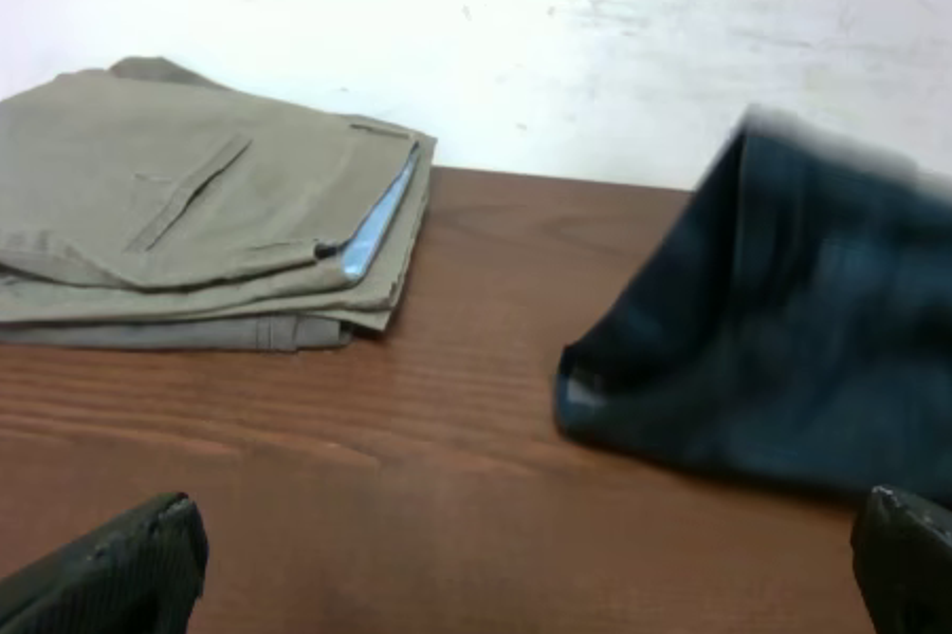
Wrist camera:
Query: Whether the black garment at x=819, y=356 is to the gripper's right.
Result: Yes
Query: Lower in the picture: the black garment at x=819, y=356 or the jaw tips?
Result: The jaw tips
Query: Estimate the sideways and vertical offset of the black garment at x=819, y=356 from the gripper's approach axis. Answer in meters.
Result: right by 0.14 / down by 0.11
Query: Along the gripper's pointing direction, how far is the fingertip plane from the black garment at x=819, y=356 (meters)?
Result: 0.21
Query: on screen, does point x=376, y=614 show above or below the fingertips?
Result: Below
